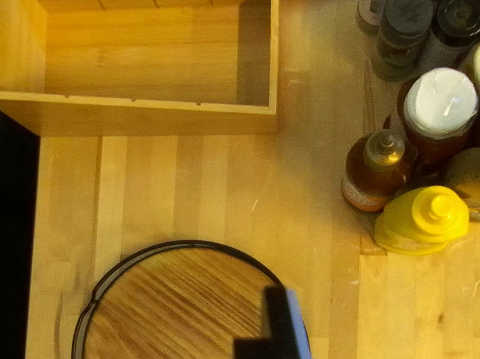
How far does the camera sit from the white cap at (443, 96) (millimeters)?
Around 511 mm.
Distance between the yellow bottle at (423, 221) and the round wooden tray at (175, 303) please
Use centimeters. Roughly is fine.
I get 26 cm.
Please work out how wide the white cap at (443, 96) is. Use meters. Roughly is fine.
Close to 0.06 m.
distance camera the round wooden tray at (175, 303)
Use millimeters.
Its depth is about 654 mm.
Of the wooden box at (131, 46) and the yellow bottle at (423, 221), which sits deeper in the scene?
The wooden box is the farther one.
